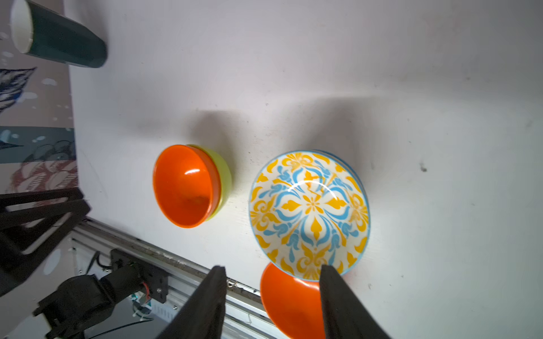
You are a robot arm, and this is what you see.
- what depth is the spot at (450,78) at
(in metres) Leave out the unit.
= 0.204
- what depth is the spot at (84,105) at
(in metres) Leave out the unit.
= 0.474
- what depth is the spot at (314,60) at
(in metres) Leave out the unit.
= 0.255
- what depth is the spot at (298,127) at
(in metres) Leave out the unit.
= 0.273
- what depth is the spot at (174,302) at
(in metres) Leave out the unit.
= 0.416
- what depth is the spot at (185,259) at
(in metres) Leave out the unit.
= 0.400
